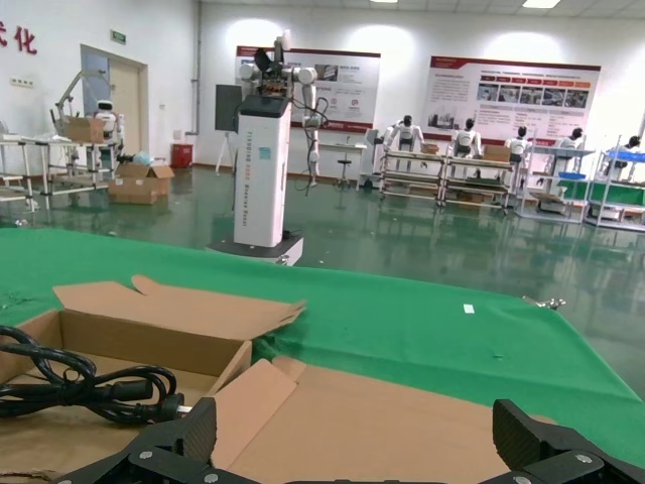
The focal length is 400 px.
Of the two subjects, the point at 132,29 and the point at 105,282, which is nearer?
the point at 105,282

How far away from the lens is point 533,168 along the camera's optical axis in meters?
5.930

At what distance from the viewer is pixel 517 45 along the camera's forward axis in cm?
587.4

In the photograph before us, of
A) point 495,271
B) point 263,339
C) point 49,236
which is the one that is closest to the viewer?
point 263,339

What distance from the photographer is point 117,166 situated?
510.9 centimetres

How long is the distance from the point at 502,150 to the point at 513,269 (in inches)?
117.16

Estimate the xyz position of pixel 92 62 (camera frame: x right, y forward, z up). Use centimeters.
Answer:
(-322.6, 541.8, 253.1)

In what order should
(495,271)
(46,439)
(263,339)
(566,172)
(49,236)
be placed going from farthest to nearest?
(566,172) → (495,271) → (49,236) → (263,339) → (46,439)

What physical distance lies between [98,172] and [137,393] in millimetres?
5665

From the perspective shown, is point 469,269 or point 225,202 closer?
point 469,269

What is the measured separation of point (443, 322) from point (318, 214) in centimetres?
420.4

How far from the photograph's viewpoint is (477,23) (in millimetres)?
5904

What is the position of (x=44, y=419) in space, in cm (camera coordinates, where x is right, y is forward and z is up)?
(-26.5, 37.0, -16.6)

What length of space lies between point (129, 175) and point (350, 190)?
3238 millimetres

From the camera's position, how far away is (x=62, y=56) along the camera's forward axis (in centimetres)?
501.0

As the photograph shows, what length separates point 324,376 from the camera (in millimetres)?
467

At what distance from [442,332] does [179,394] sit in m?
0.391

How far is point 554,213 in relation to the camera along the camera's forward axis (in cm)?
570.3

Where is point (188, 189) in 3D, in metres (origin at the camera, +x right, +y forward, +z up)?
(-1.995, 5.799, 0.814)

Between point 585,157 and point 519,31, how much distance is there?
2114 mm

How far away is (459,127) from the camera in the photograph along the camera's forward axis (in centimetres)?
623.4

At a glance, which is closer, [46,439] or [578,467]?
[578,467]

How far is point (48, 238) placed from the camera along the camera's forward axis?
2.876 feet
